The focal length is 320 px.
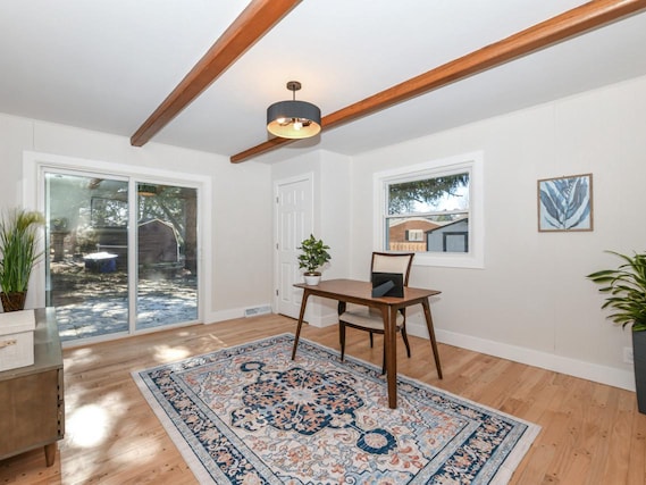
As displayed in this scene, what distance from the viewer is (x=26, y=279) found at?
2.47 m

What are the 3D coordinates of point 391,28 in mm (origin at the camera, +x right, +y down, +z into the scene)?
(388, -1218, 1809)

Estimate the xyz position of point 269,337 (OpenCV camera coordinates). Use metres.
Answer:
(-0.61, 1.09, 3.60)

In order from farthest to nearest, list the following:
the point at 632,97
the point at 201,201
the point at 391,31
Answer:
1. the point at 201,201
2. the point at 632,97
3. the point at 391,31

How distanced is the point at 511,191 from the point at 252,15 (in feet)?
8.69

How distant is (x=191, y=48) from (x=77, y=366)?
283 cm

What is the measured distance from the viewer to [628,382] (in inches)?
95.0

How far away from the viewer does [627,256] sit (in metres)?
2.42

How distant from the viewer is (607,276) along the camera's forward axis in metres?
2.43

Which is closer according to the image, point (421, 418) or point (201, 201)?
point (421, 418)

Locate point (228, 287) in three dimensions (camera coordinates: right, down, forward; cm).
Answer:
(-134, 65, 445)

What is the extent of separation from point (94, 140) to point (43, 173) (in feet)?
1.95

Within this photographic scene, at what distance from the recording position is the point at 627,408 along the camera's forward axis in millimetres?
2155

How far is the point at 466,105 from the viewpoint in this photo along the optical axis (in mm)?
2785

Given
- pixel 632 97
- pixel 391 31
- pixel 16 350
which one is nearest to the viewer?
pixel 16 350

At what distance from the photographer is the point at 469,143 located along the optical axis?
3252 millimetres

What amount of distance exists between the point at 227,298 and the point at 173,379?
1.93 m

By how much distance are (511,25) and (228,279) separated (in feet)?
13.1

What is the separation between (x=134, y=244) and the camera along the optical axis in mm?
3721

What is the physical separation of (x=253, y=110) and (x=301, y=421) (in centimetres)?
256

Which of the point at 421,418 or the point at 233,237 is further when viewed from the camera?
the point at 233,237

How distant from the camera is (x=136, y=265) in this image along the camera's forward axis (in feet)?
12.3

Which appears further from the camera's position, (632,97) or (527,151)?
(527,151)
